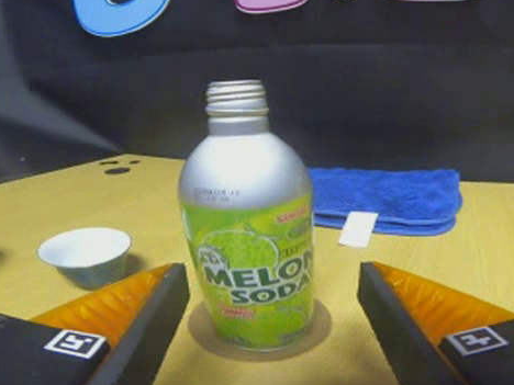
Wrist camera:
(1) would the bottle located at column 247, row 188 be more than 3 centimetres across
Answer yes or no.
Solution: Yes.
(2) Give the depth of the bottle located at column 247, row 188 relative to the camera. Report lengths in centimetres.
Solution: 13.1
